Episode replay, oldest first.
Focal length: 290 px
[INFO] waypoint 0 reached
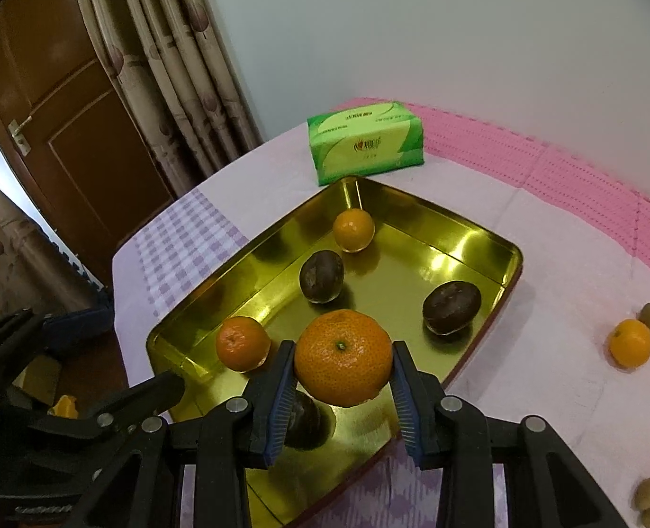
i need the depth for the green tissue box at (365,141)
306 millimetres

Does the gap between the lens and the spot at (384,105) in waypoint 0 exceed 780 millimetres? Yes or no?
no

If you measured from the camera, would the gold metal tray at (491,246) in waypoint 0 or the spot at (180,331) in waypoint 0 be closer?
the gold metal tray at (491,246) in waypoint 0

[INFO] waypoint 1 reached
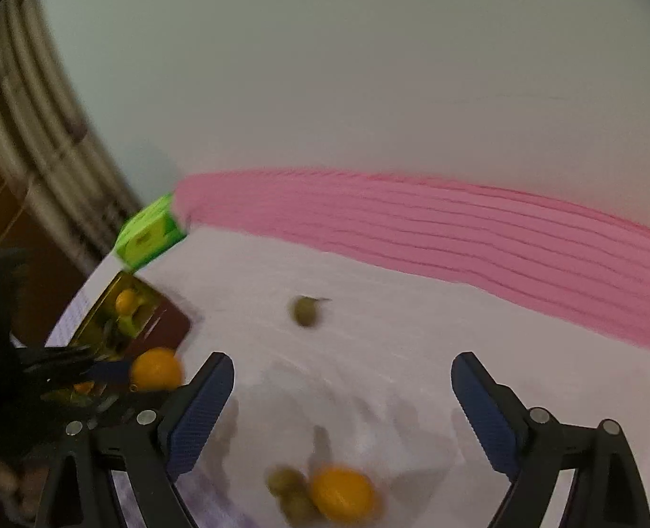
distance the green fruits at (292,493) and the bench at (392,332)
142 millimetres

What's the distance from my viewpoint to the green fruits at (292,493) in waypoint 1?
140 millimetres

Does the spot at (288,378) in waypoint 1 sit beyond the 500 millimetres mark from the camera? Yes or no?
no

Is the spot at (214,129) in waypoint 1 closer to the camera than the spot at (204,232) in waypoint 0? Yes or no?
no

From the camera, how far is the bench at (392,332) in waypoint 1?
222 millimetres

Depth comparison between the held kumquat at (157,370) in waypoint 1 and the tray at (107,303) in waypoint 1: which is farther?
the tray

